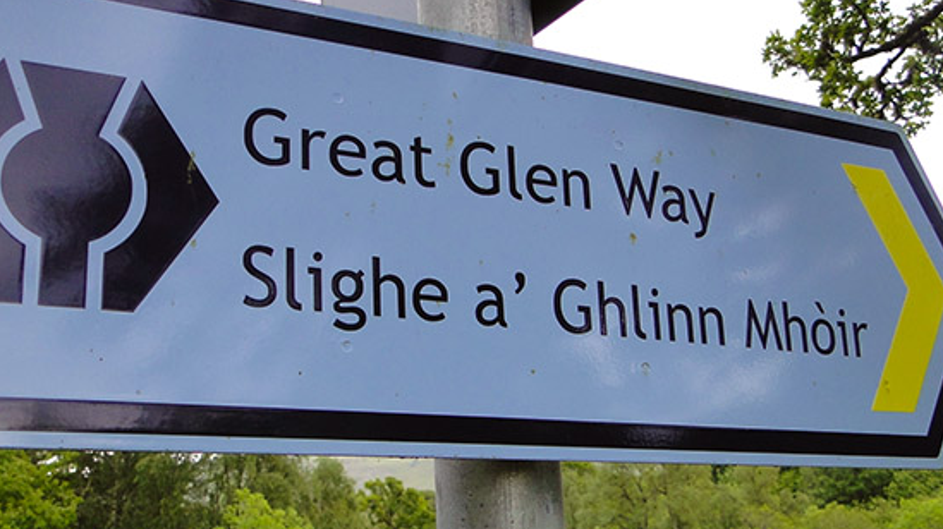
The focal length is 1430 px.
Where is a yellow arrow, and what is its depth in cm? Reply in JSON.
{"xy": [914, 299], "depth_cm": 89.3}
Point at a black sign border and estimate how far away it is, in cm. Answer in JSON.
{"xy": [280, 426], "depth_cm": 68.4}
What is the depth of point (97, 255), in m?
0.670
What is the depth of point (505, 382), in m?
0.733
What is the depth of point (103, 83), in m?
0.690
